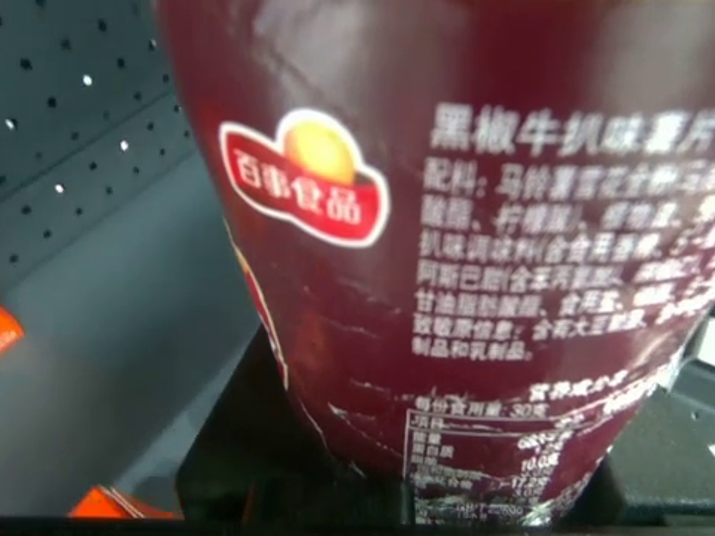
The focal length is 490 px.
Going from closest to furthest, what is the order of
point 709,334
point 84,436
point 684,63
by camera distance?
1. point 684,63
2. point 84,436
3. point 709,334

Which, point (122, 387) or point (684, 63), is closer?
point (684, 63)

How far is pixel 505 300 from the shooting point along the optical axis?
4.1cm

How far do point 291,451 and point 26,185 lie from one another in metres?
0.320

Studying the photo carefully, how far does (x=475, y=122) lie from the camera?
0.107 ft

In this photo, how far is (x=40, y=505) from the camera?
25.3cm

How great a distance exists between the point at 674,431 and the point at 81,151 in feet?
1.175

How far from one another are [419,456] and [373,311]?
0.024 m

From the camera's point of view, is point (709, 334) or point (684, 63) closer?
point (684, 63)

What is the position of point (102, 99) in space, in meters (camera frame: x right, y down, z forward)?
(-0.163, -0.109, 0.326)

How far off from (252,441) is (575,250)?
53 mm

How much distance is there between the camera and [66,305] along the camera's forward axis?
322mm

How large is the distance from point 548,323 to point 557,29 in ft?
0.079

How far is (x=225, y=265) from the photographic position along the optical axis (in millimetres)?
339

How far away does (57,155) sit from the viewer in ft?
1.048

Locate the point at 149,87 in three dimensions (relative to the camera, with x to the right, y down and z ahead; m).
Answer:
(-0.143, -0.125, 0.349)

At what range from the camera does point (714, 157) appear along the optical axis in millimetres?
33

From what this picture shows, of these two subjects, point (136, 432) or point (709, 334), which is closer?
point (136, 432)

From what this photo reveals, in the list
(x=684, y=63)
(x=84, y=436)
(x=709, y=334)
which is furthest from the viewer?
(x=709, y=334)

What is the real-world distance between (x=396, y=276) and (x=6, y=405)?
32.2 centimetres

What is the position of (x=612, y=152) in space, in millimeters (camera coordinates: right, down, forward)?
(18, -8, 33)

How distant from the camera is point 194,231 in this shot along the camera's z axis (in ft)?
1.172

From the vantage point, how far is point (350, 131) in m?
0.036
